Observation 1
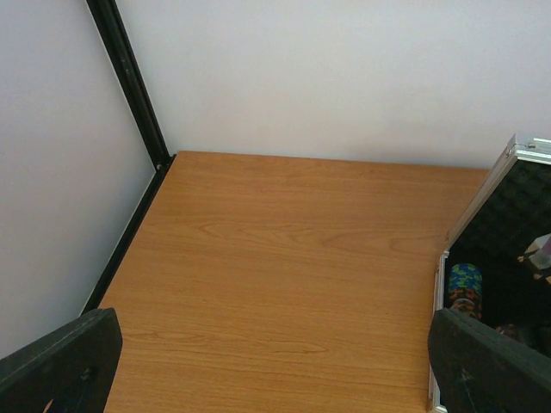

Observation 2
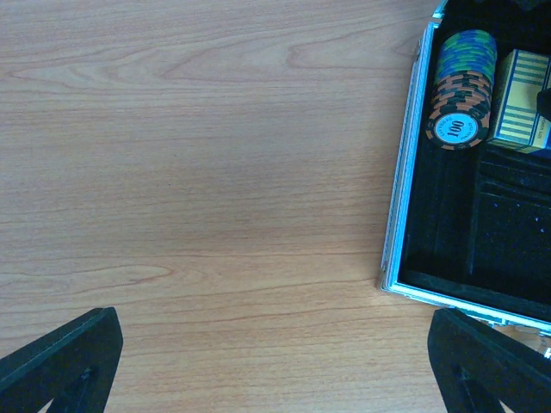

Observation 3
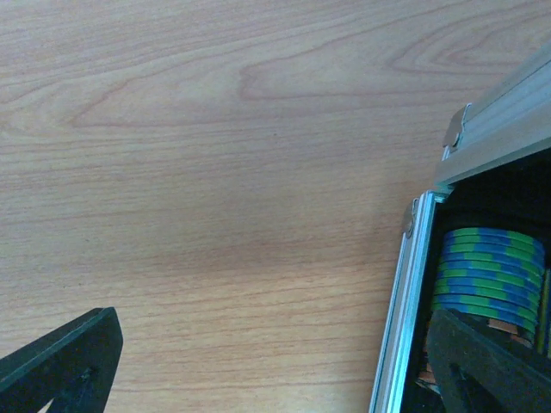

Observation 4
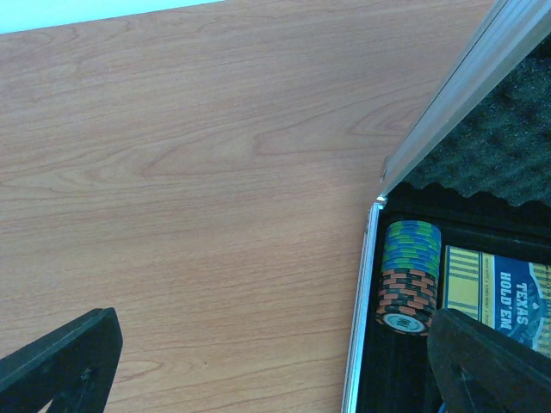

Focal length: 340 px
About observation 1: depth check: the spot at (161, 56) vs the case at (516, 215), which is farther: Given the spot at (161, 56) and the case at (516, 215), the farther one from the lens is the spot at (161, 56).
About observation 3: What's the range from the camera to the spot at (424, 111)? The camera's distance to the spot at (424, 111) comes out to 7.6 inches.
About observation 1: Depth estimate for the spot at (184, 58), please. The camera sees the spot at (184, 58) at a depth of 22.0 inches.
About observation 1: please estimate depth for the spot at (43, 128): The estimated depth of the spot at (43, 128) from the camera is 17.0 inches.
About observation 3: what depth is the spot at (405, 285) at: The camera's distance to the spot at (405, 285) comes out to 5.8 inches.
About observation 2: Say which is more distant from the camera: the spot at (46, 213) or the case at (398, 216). Ranking the spot at (46, 213) and the case at (398, 216) by depth, the farther comes out as the spot at (46, 213).
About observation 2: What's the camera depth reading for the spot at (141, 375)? Seen from the camera, the spot at (141, 375) lies at a depth of 8.6 inches.
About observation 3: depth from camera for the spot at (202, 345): The camera's distance to the spot at (202, 345) comes out to 6.9 inches.
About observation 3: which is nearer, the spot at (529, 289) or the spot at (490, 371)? The nearer to the camera, of the spot at (529, 289) and the spot at (490, 371), is the spot at (490, 371).
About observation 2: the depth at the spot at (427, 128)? The camera sees the spot at (427, 128) at a depth of 9.5 inches.
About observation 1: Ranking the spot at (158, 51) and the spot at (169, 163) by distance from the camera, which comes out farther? Seen from the camera, of the spot at (158, 51) and the spot at (169, 163) the further one is the spot at (169, 163).
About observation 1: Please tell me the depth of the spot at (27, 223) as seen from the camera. Measured from the camera, the spot at (27, 223) is 16.5 inches away.
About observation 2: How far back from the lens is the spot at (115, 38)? The distance from the camera to the spot at (115, 38) is 11.8 inches.
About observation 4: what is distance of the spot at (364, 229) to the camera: The spot at (364, 229) is at a depth of 11.2 inches.
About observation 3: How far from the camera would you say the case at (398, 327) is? Seen from the camera, the case at (398, 327) lies at a depth of 5.7 inches.
